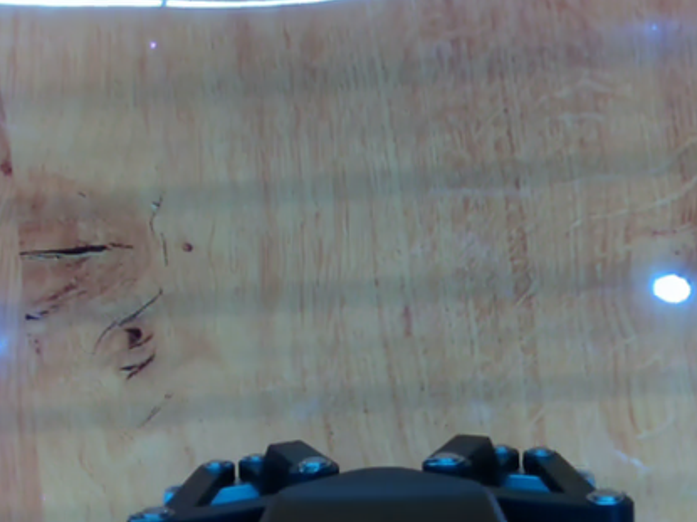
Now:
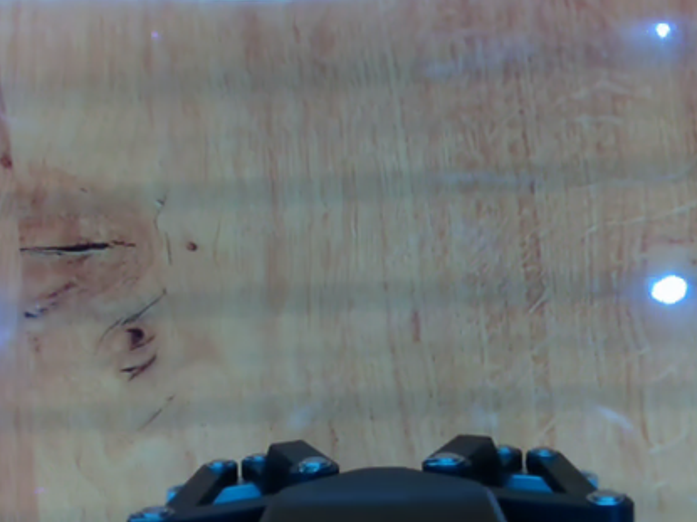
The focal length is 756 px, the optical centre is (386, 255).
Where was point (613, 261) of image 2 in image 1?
[598, 253]
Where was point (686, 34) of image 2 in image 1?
[665, 33]
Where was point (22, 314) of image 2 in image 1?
[23, 317]
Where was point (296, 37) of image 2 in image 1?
[286, 42]
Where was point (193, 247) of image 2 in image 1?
[189, 248]
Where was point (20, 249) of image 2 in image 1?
[20, 253]
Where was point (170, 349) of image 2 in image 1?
[168, 348]
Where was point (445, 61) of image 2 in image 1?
[431, 62]
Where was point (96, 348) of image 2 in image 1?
[95, 348]
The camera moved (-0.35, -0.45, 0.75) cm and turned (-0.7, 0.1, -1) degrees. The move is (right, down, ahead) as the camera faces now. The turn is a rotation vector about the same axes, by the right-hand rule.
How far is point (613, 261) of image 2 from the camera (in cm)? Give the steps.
Match in image 1: (598, 253)
Lens distortion: small
Without the rotation = (598, 253) rotated by (0.7, -0.1, 1) degrees = (597, 247)
Parallax in x = 597 - 613 = -16 px
Pixels from centre = 597 - 386 = 211 px
Depth = (focal length * move right - pixels from centre * move ahead) / parallax = (756 * (-0.35) - 211 * 0.75) / (-16) = (-264.6 - 158.25) / (-16) = -422.85 / (-16) = 26.4 cm
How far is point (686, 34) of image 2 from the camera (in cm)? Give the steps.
Match in image 1: (665, 33)
Lens distortion: small
Without the rotation = (665, 33) rotated by (0.7, -0.1, 1) degrees = (668, 28)
Parallax in x = 668 - 686 = -18 px
Pixels from centre = 668 - 386 = 282 px
Depth = (focal length * move right - pixels from centre * move ahead) / parallax = (756 * (-0.35) - 282 * 0.75) / (-18) = (-264.6 - 211.5) / (-18) = -476.1 / (-18) = 26.5 cm
